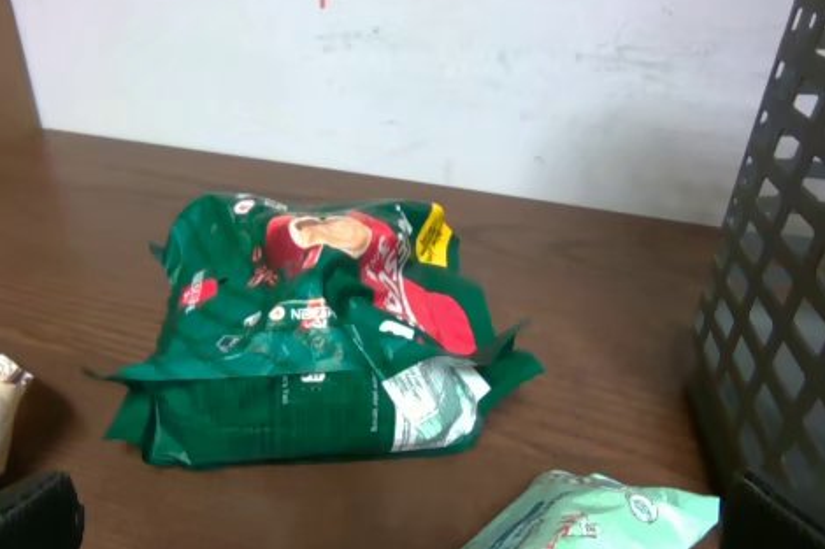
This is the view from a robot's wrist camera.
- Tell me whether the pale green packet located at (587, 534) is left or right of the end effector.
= right
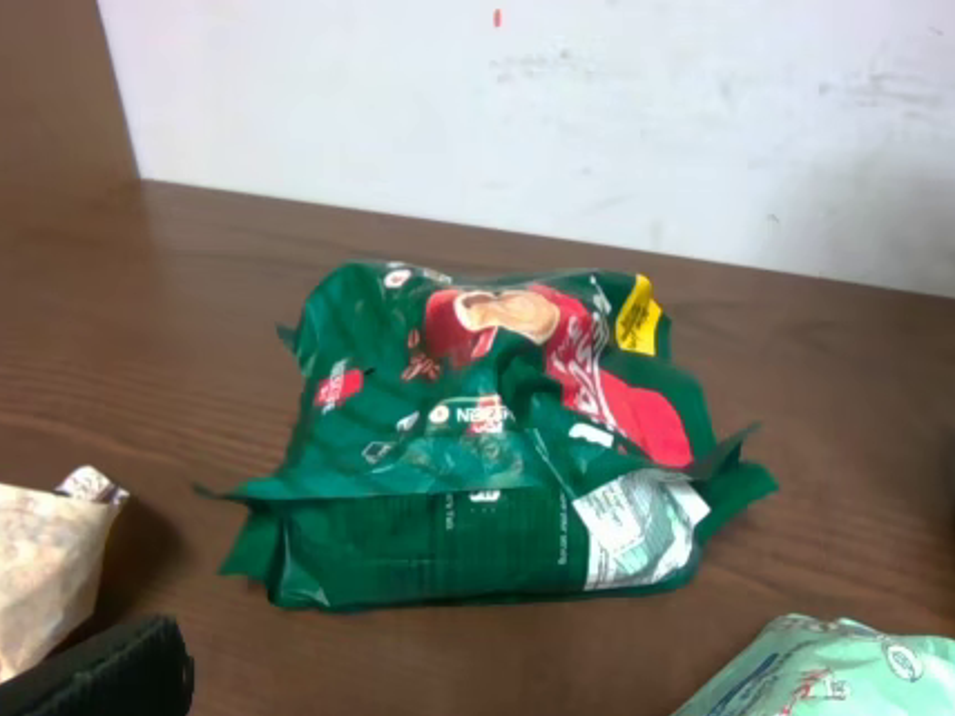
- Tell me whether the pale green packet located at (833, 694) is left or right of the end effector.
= right
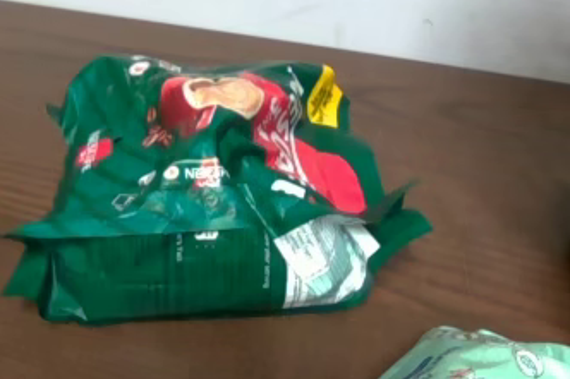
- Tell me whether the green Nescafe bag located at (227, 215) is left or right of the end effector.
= left
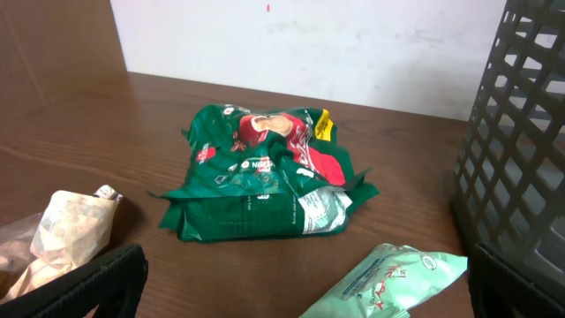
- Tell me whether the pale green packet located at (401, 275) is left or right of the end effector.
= right
